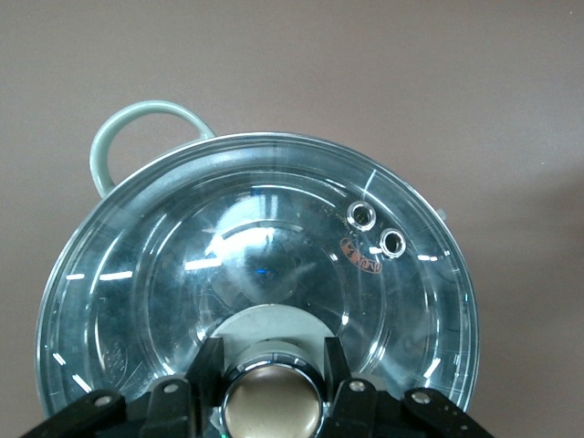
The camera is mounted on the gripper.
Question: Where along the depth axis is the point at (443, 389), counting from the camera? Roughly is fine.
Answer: Its depth is about 206 millimeters.

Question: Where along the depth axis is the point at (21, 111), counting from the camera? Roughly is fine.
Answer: Its depth is about 300 millimeters.

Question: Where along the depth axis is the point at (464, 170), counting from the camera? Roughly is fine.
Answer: Its depth is about 338 millimeters.

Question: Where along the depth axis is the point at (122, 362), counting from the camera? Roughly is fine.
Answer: Its depth is about 205 millimeters.

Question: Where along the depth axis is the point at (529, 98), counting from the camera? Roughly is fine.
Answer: Its depth is about 340 millimeters.

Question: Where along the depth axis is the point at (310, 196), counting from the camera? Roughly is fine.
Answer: Its depth is about 211 millimeters.

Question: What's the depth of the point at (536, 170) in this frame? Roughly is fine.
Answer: 345 millimeters, roughly.

